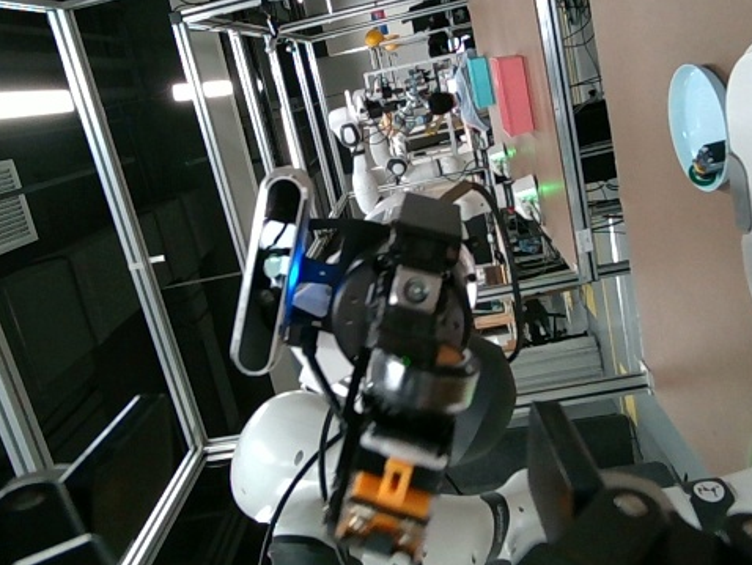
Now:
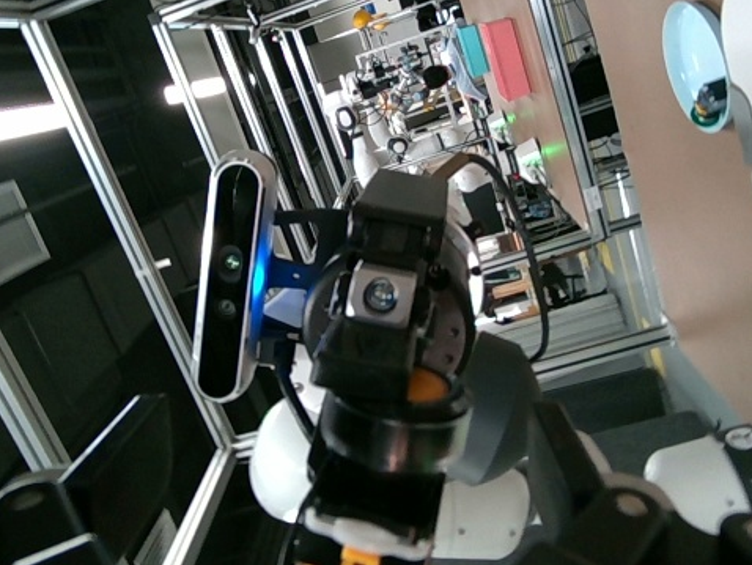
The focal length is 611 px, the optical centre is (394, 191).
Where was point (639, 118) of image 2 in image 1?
[638, 168]
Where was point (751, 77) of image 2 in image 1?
[749, 148]
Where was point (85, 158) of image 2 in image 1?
[94, 147]
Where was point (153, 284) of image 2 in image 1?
[144, 277]
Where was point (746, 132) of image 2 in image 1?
[740, 198]
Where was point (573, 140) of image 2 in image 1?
[570, 181]
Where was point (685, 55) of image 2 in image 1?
[688, 115]
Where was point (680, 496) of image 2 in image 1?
hidden
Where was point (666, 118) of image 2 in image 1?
[664, 172]
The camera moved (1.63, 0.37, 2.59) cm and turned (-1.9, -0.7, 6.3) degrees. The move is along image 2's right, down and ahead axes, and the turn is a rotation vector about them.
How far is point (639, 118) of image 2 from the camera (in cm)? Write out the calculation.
Match in image 1: (638, 168)
Lens distortion: small
Without the rotation = (638, 168) rotated by (1.9, 0.7, -6.3) degrees = (642, 120)
Disparity in x = 642 − 639 = 3 px, too small to triangulate
Depth by eye ≈ 118.6 cm
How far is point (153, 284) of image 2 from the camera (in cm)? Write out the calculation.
Match in image 1: (144, 277)
Lens distortion: small
Without the rotation = (144, 277) rotated by (1.9, 0.7, -6.3) degrees = (164, 282)
Disparity in x = 164 − 153 = 11 px
Pixels from centre = 164 − 394 = -230 px
Depth = (focal length × move right − pixels from centre × move ahead) ÷ disparity = (611 × 1.63 − (-230) × 2.59) ÷ 11 = (995.93 − (-595.7)) ÷ 11 = 1591.63 ÷ 11 = 144.7 cm
